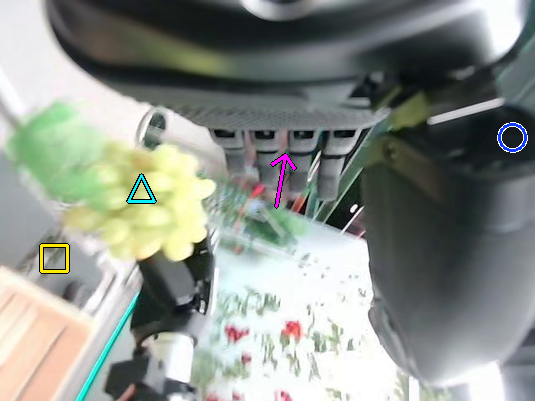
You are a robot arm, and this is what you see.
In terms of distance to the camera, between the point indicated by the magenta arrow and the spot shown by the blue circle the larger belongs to the point indicated by the magenta arrow.
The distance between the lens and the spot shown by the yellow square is 55.5cm.
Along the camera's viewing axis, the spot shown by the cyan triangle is 18.7cm out.
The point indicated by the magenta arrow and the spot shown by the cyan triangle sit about 11.0cm from each other.
